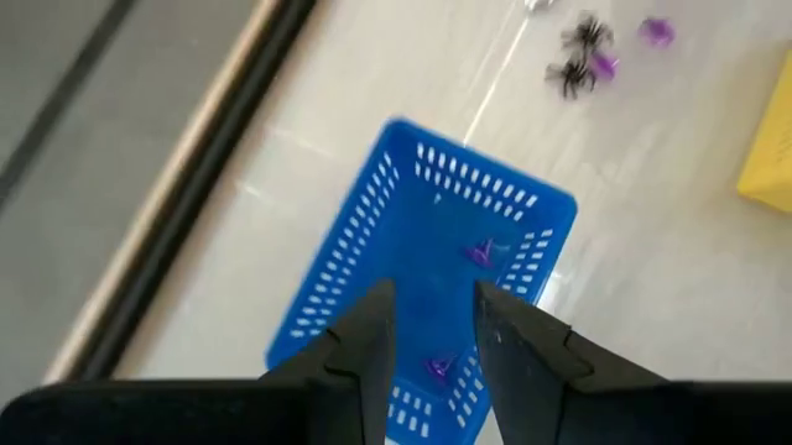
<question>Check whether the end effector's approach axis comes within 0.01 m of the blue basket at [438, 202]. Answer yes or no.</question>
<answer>No</answer>
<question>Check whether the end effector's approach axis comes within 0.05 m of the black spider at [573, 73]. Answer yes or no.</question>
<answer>No</answer>
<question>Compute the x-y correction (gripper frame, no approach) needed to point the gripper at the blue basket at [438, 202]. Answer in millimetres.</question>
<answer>16 mm right, 21 mm down</answer>
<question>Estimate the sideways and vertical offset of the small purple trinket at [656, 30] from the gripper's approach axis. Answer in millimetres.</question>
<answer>171 mm right, 91 mm up</answer>
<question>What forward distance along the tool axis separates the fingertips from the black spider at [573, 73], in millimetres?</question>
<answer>204 mm</answer>
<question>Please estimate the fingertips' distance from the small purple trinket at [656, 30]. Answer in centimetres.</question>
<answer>29.0 cm</answer>
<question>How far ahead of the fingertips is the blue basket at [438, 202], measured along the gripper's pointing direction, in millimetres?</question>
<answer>163 mm</answer>
